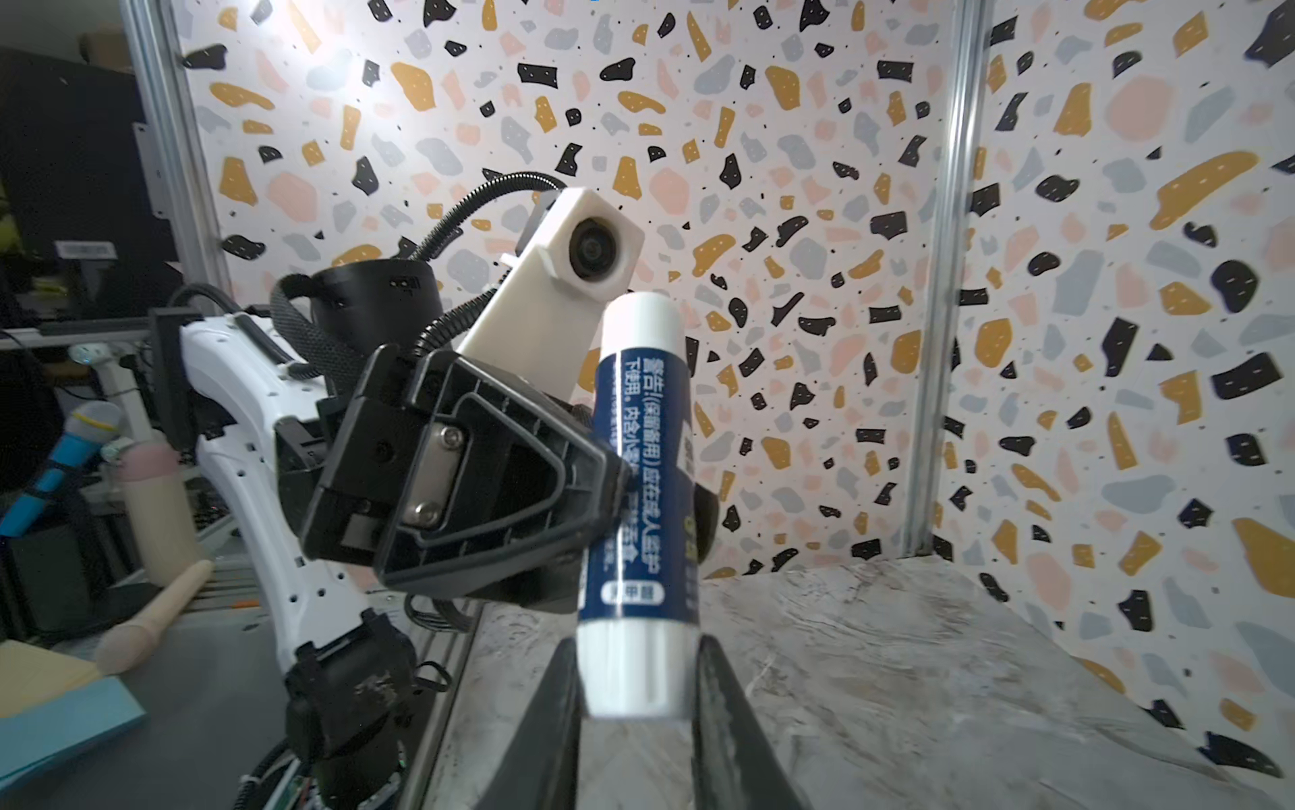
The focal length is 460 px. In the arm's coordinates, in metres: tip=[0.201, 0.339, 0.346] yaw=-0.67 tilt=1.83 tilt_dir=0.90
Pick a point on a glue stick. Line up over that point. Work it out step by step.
Glue stick: pixel (636, 631)
Where the gripper would land: (632, 660)
Error right in the image ≈ 0.001 m
Error up in the image ≈ -0.011 m (as if seen from straight overhead; perspective puts the point's pixel above the landing spot)
Image right, in the arm's axes = (cos(yaw), sin(yaw)) = (cos(-0.67), sin(-0.67)) = (0.784, -0.621)
Image up, in the arm's axes = (-sin(yaw), cos(yaw)) = (0.621, 0.784)
Move = error right × image right + error up × image up = 0.001 × (0.784, -0.621) + (-0.011) × (0.621, 0.784) = (-0.006, -0.009) m
New position = tip + move = (0.201, 0.339) + (-0.006, -0.009) = (0.195, 0.330) m
Length of the move = √((-0.006)² + (-0.009)²) = 0.011 m
Lined up to begin with (within 0.02 m)? 0.011 < 0.02, so yes
